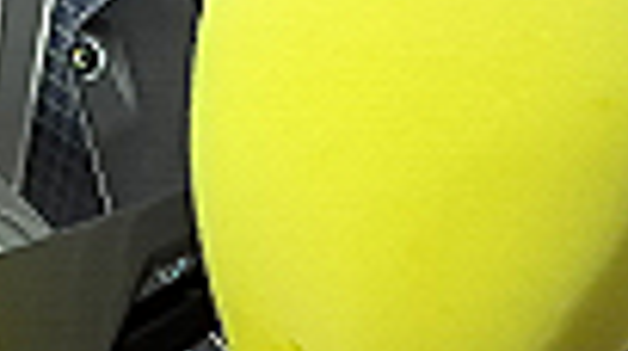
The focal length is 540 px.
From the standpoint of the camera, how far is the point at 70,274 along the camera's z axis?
22.3cm

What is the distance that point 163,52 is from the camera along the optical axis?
603 millimetres

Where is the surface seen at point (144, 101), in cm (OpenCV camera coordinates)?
(-19.9, -8.7, 62.9)

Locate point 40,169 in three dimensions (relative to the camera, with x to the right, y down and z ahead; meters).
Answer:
(-0.570, -0.013, 1.107)

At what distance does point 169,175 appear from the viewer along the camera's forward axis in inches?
24.44

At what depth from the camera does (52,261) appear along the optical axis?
219 mm

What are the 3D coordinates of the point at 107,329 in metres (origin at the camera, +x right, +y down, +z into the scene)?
(-0.088, 0.066, 0.228)

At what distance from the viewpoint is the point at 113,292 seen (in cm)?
23.5

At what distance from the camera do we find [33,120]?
1080 mm

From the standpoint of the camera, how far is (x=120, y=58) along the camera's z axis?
2.095ft

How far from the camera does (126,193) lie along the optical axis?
665mm

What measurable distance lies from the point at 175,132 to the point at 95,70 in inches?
5.74

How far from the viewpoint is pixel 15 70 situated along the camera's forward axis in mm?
1041

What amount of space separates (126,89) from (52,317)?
1.559 ft
